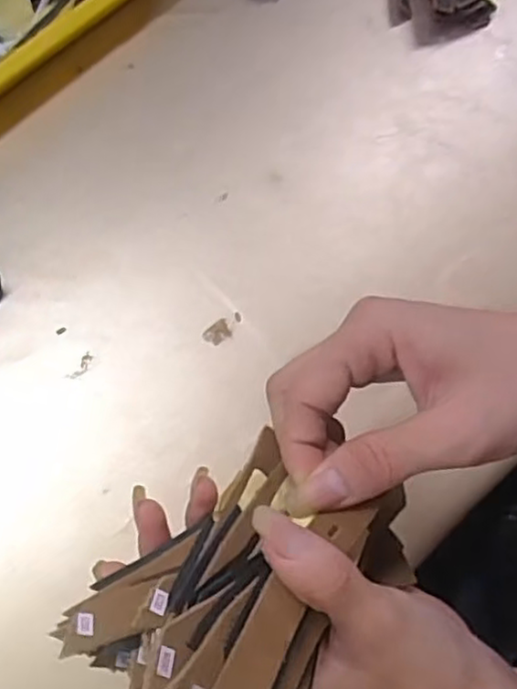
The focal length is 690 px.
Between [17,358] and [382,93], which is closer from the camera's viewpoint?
[17,358]

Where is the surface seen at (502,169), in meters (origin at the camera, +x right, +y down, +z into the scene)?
(0.152, -0.110, 0.497)

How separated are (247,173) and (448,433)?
0.281 m

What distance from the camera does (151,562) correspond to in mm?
252

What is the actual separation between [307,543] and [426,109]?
1.204 feet

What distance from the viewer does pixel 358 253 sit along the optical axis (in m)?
0.454

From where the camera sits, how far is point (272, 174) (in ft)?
1.565

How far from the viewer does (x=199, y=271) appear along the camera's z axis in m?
0.436

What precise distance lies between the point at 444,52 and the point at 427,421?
0.373m

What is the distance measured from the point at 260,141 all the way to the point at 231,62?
0.073 m

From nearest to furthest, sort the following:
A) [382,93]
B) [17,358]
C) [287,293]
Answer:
[17,358] → [287,293] → [382,93]

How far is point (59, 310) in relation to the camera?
1.351 ft

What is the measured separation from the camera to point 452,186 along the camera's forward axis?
1.586 feet

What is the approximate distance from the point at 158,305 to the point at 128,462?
10.3 cm

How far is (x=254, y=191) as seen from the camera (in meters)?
0.468

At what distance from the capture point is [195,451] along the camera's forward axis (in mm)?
383

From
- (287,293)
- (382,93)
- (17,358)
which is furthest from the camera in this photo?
(382,93)

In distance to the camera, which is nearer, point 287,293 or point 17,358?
point 17,358

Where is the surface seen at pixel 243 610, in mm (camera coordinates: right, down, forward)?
(-6, 87, 217)

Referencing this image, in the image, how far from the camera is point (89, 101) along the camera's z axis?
0.480 m

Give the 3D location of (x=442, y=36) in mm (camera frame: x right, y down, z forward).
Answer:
(122, -213, 539)

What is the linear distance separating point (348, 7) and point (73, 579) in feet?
1.466
